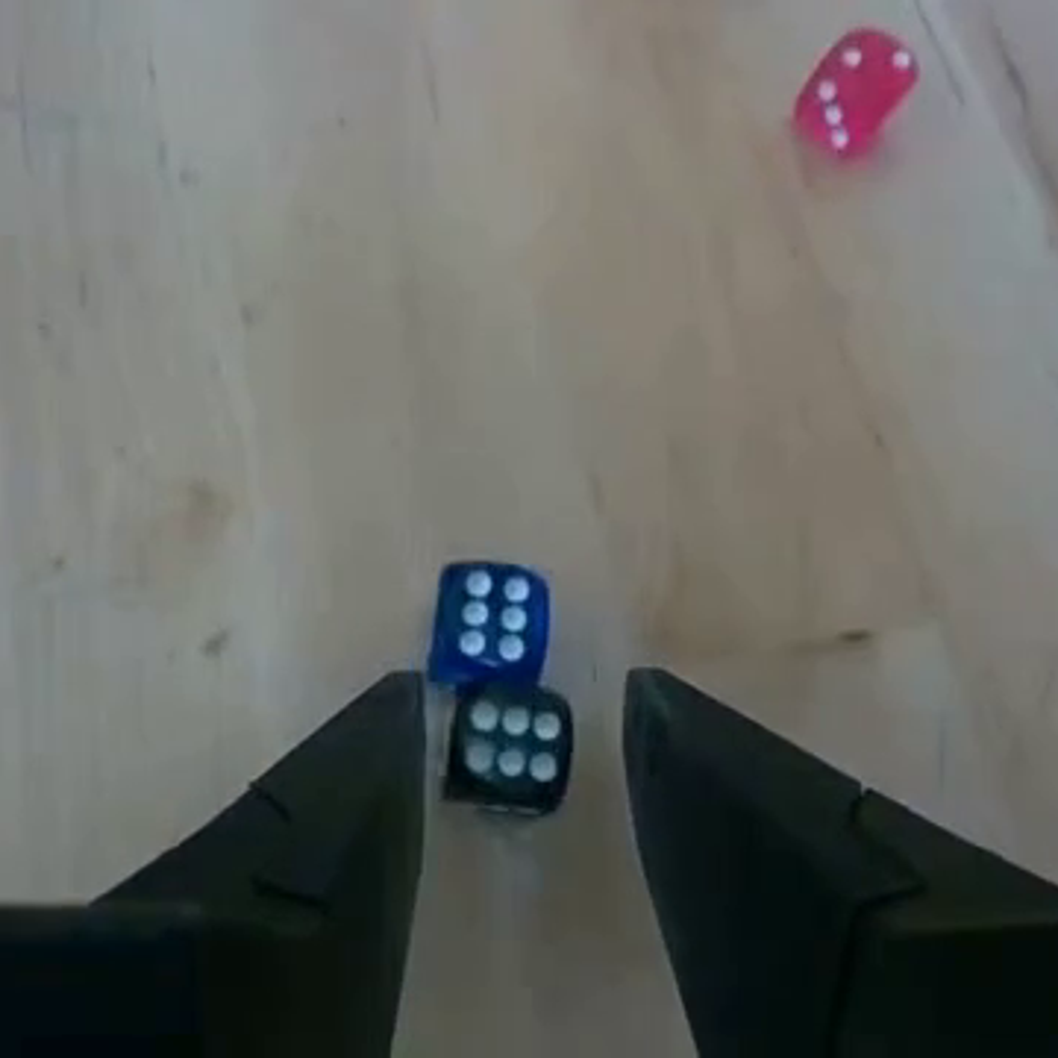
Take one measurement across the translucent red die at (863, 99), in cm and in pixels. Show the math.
Real span ~ 1.5 cm
Edges: (814, 67), (893, 118)
Apparent span = sqrt((893 - 814)**2 + (118 - 67)**2) = 94 px
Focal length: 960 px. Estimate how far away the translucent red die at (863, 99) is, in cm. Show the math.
Distance from the camera = focal length * real span / apparent span = 960 * 1.5 / 94 = 15.3 cm
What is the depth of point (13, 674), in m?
0.117
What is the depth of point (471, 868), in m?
0.114
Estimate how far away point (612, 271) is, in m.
0.146
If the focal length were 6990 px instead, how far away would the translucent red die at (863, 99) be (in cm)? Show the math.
Distance from the camera = focal length * real span / apparent span = 6990 * 1.5 / 94 = 111.5 cm
